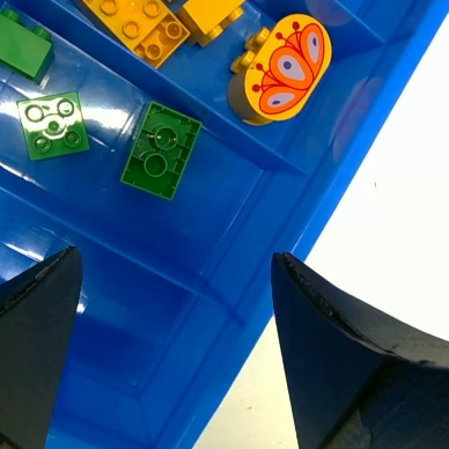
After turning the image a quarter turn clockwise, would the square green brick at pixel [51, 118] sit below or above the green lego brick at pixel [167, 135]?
Above
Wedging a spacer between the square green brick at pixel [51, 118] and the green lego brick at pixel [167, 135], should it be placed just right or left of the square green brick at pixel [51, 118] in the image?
Right
